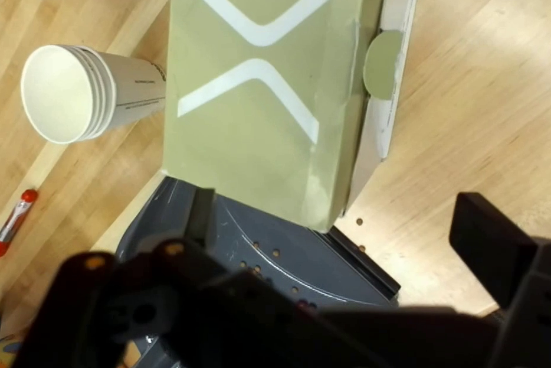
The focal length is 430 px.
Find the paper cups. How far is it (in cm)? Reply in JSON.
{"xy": [102, 94], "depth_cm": 34.3}
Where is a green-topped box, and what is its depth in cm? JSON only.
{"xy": [265, 81], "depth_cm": 21.6}
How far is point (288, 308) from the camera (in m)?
0.085
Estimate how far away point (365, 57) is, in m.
0.195
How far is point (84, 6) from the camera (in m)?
0.466
